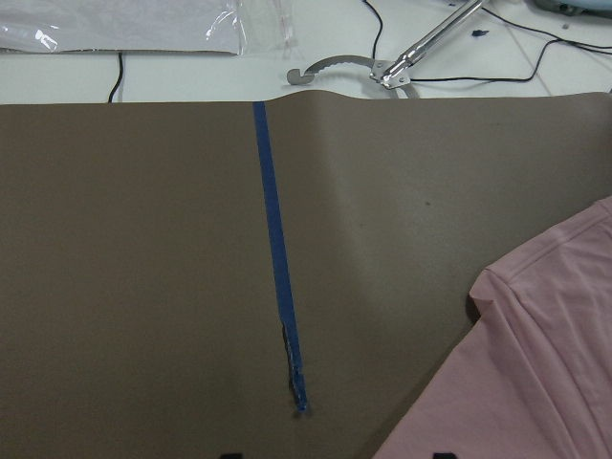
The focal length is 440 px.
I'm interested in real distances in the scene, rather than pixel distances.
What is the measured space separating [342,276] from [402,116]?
172 mm

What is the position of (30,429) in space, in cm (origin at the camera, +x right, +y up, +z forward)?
(-14.7, -10.5, 23.4)

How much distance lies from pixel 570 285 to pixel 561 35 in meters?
0.542

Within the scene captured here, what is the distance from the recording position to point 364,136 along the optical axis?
0.376 meters

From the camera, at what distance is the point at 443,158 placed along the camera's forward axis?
14.70 inches

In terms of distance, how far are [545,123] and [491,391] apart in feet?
0.869

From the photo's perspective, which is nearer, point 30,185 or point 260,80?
point 30,185

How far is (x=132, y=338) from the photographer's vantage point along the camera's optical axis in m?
0.266

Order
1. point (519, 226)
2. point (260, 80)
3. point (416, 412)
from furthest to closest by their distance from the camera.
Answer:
point (260, 80), point (519, 226), point (416, 412)

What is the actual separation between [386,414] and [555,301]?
147 millimetres

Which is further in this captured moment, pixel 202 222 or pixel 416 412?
pixel 202 222

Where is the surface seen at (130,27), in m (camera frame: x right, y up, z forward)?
(-0.225, 0.262, 0.567)

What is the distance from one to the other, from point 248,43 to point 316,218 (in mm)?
363

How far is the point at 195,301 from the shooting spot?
282mm

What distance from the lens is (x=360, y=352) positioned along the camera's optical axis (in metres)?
0.277

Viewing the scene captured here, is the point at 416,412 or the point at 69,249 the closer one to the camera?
the point at 416,412

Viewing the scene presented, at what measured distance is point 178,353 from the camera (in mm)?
264

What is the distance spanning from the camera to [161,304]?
0.915ft

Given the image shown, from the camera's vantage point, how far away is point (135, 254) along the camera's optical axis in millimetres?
295

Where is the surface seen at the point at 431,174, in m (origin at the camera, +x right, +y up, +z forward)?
(0.102, 0.047, 0.362)

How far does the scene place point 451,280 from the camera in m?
0.312

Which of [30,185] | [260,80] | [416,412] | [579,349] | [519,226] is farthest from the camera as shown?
[260,80]

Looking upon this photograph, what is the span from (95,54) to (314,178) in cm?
37.1
